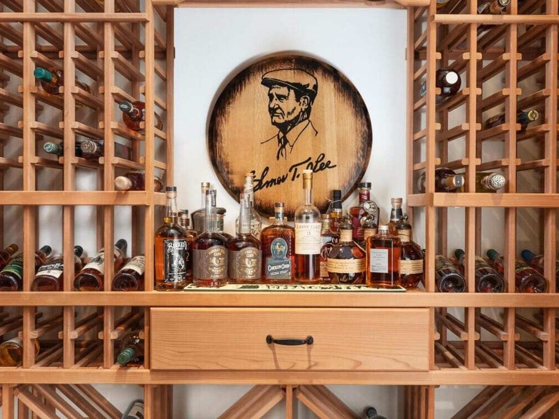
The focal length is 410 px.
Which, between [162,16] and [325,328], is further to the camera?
[162,16]

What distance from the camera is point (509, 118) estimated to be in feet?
4.04

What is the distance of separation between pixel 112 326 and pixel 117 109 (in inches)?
32.8

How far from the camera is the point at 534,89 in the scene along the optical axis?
5.14 feet

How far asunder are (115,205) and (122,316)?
527mm

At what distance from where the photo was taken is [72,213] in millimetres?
1262

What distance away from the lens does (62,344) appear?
1.47 meters

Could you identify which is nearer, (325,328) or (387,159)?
(325,328)

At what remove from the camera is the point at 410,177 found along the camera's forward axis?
150 centimetres

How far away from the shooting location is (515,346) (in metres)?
1.37

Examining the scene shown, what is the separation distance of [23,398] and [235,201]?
0.93m

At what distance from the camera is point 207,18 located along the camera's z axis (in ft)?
5.24

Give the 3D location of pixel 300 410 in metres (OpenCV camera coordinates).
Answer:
(0.08, 0.76, 1.52)

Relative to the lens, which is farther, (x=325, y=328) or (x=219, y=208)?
(x=219, y=208)

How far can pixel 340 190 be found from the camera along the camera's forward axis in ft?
4.86

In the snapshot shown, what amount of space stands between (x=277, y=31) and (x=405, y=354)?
1232mm

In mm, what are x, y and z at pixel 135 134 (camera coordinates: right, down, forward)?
(-486, -251, 1401)

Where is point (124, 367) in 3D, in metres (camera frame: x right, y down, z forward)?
(-0.47, 0.48, 1.22)

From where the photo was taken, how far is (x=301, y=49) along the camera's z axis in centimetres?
160

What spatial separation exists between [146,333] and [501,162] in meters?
1.19

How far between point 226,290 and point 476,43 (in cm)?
111
